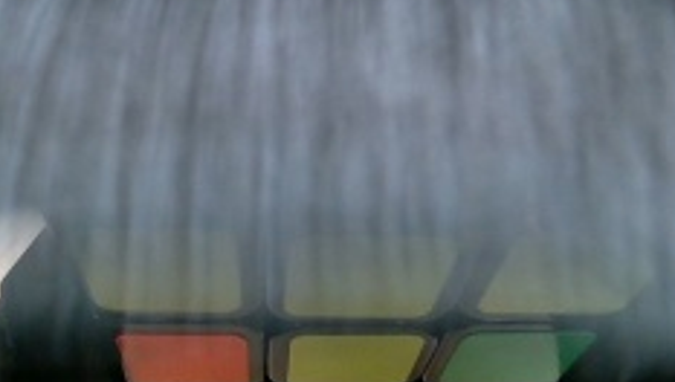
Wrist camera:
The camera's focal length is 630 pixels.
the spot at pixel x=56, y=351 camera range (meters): 0.074
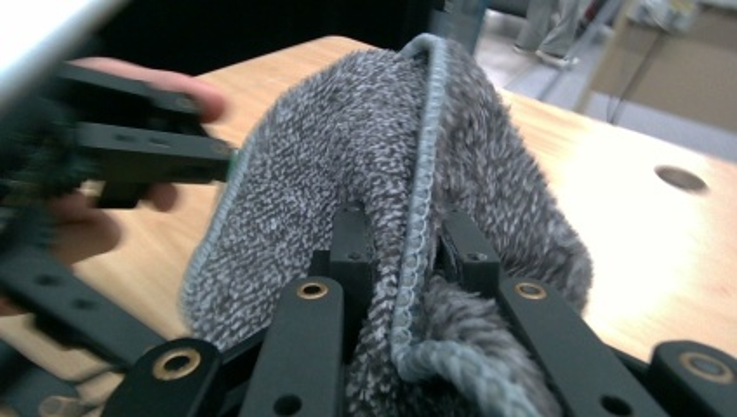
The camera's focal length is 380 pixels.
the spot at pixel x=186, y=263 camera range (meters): 0.264
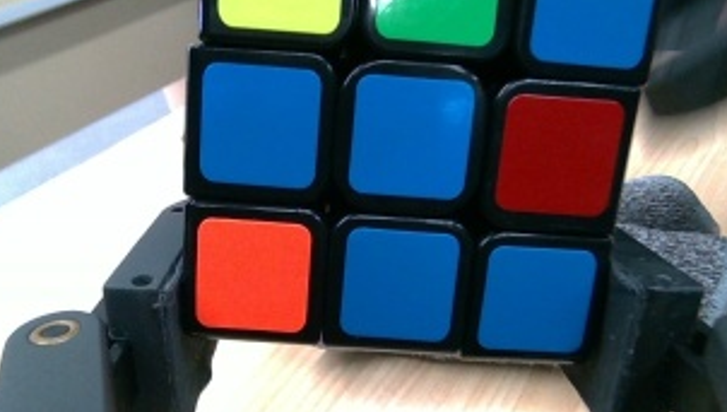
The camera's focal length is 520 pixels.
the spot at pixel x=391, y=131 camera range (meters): 0.076
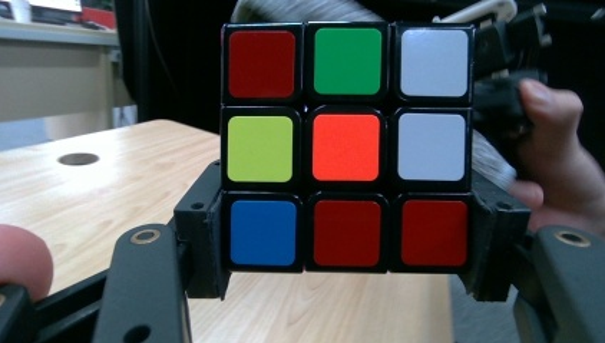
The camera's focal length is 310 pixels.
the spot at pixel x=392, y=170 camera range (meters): 0.079
